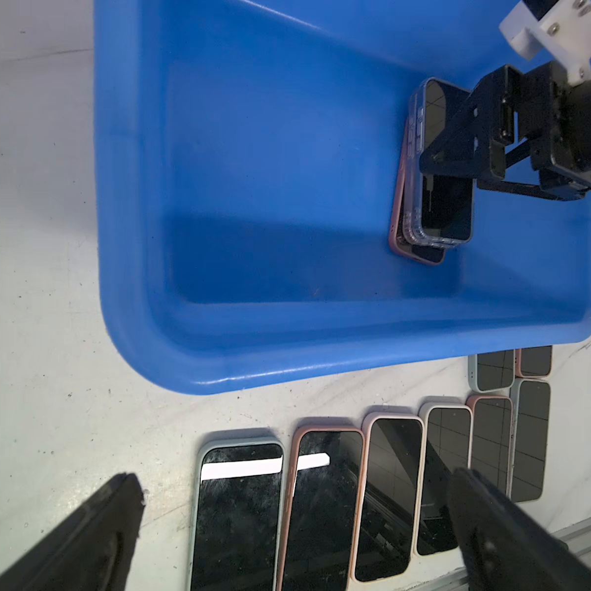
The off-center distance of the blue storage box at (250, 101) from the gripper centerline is 2.6 cm to the left.
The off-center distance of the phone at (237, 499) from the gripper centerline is 3.6 cm to the left.
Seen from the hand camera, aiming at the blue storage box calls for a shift up.
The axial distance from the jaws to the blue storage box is 26.3 cm.
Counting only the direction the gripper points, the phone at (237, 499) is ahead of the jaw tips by 11.1 cm.
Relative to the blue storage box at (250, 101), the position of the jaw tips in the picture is lower.
